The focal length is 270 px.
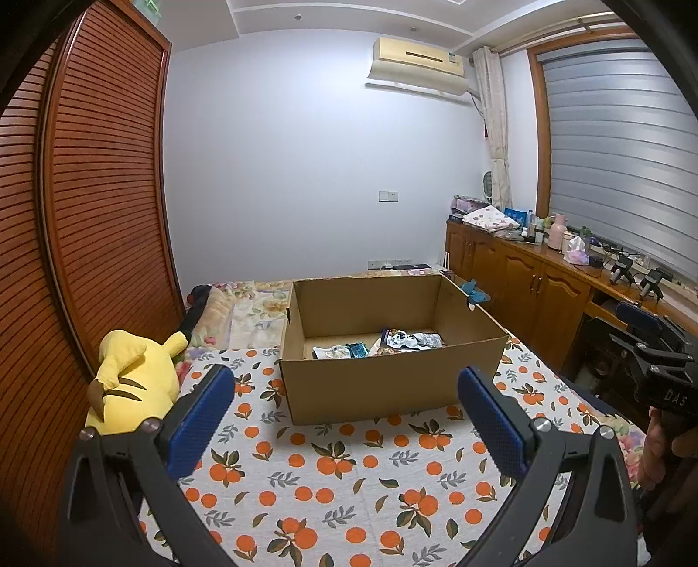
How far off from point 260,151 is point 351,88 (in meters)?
0.898

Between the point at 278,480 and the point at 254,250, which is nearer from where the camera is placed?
the point at 278,480

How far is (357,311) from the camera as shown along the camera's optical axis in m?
0.528

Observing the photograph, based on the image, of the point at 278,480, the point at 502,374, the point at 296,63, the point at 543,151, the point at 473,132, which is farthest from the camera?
the point at 473,132

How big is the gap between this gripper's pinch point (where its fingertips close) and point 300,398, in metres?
0.213

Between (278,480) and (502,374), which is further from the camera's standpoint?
(502,374)

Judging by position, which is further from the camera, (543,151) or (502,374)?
(543,151)

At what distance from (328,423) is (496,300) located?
1.807 m

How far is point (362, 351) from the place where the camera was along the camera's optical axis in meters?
0.464

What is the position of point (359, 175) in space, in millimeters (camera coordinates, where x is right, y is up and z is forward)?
(101, 917, 2032)

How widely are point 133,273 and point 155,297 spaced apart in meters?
0.190

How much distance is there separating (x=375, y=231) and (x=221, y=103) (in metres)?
1.719

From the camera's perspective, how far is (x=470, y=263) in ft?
6.740

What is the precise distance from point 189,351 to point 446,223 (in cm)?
227.9

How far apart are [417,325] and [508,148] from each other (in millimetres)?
2140

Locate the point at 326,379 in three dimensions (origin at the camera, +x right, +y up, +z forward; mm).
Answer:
(-23, -105, 299)

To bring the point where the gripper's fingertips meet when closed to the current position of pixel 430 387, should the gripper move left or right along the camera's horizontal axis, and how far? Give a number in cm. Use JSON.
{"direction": "right", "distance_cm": 11.2}

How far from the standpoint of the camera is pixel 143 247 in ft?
2.783

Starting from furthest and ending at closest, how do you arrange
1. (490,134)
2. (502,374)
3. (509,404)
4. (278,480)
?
1. (490,134)
2. (502,374)
3. (278,480)
4. (509,404)

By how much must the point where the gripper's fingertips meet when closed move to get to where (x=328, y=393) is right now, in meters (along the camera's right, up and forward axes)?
(-0.022, -0.092, 0.179)

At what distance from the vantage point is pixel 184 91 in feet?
4.728

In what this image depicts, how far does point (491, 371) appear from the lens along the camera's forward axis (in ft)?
1.118

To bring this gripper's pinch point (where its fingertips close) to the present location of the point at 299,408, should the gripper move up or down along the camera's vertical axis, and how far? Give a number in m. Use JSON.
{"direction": "down", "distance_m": 0.119}

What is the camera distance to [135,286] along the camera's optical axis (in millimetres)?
780

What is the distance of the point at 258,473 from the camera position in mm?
258

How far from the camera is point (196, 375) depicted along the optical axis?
0.410 metres

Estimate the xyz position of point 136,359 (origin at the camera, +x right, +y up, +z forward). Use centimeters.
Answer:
(-50.0, -16.7, 47.6)
